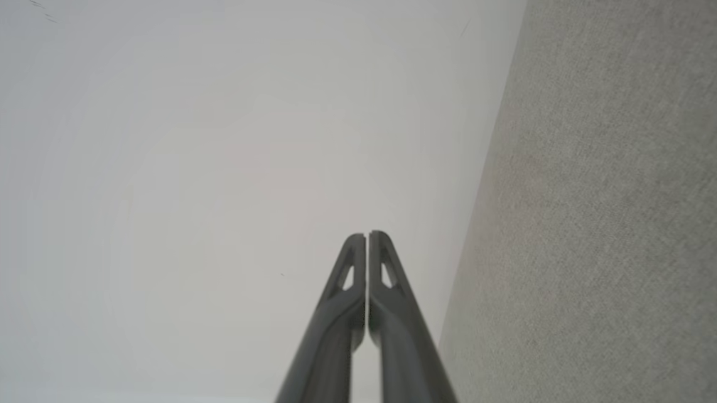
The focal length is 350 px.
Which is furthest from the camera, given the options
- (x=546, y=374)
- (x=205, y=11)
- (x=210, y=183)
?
(x=210, y=183)

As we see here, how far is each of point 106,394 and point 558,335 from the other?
1.031 m

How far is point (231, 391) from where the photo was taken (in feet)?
2.856

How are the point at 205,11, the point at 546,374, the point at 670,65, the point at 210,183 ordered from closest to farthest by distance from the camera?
the point at 670,65 < the point at 546,374 < the point at 205,11 < the point at 210,183

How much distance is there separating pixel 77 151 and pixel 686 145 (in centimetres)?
76.7

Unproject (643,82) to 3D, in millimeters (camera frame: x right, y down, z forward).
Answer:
(144, -60, 168)

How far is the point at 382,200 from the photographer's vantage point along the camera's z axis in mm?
656

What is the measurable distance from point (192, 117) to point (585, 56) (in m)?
0.547

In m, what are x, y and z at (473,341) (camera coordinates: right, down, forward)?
(0.138, 0.168, 0.425)

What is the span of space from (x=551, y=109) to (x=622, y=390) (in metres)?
0.186

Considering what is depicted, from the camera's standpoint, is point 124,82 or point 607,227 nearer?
point 607,227

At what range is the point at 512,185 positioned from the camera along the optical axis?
0.329 metres

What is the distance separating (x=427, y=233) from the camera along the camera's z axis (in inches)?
27.38

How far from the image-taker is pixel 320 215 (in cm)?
66.4

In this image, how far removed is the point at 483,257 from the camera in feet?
1.331

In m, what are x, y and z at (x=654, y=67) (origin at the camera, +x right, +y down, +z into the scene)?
(0.144, -0.065, 0.161)

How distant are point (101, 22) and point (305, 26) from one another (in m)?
0.301

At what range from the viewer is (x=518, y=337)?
11.85 inches

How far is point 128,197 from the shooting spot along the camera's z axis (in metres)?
0.632

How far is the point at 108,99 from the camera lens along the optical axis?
546mm

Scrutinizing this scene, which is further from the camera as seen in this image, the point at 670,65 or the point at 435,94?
the point at 435,94

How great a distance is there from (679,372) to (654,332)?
0.059 ft

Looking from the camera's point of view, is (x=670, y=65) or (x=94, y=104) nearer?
(x=670, y=65)
